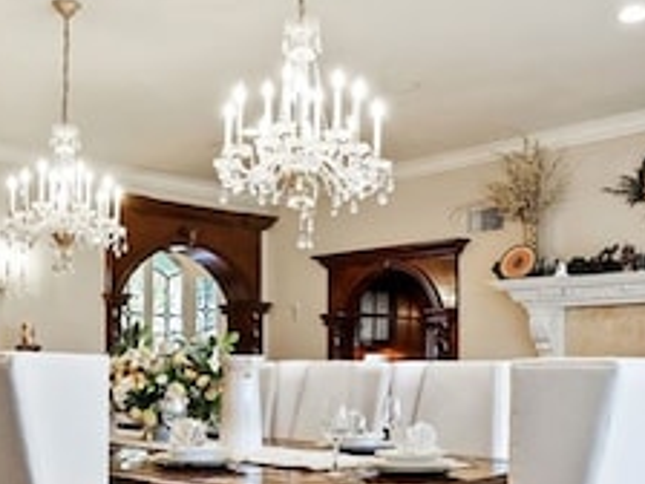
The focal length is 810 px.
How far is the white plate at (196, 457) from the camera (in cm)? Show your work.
Opposite edges: (154, 458), (230, 458)
Actual span ≈ 23.7 cm
Span in pixels = 230 - 154 = 76 px
Depth = focal length · actual span / span in pixels = 810 · 23.7 / 76 = 252.6 cm
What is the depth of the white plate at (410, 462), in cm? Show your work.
Opposite edges: (375, 463), (455, 465)
Actual span ≈ 22.9 cm
Span in pixels = √((455 - 375)² + (465 - 463)²) = 80 px
Depth = focal length · actual span / span in pixels = 810 · 22.9 / 80 = 231.9 cm
